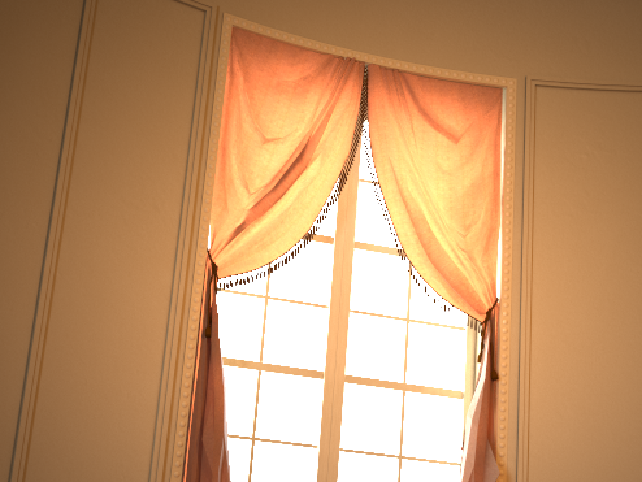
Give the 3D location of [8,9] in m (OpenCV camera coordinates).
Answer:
(-1.18, -0.87, 4.47)

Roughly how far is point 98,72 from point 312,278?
1.26m

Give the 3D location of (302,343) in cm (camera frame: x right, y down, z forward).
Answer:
(-8, 44, 497)

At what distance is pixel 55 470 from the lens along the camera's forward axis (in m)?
4.14

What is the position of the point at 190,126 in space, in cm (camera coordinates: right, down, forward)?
(-54, -47, 484)

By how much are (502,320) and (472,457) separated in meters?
0.65

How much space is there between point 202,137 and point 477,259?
4.30 feet

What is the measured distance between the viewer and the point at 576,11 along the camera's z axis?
18.1 ft

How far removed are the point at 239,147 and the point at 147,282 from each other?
0.75 m

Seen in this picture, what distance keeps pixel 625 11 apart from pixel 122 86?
2.44 metres

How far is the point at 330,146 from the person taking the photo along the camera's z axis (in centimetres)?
506

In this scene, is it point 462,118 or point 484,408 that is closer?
point 484,408

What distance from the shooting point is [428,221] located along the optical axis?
510 centimetres

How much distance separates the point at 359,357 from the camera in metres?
5.02

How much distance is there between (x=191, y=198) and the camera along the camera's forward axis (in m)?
4.72

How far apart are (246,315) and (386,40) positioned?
144 cm

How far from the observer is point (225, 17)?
507 cm

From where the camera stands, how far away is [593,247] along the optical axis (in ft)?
16.7

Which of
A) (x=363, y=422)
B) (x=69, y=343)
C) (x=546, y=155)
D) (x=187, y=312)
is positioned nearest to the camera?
(x=69, y=343)

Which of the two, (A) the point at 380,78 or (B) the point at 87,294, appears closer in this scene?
(B) the point at 87,294

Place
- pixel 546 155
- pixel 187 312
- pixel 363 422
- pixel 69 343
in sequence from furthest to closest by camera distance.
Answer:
pixel 546 155 > pixel 363 422 > pixel 187 312 > pixel 69 343

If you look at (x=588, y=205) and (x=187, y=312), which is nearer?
(x=187, y=312)

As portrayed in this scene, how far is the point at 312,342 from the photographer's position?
498cm
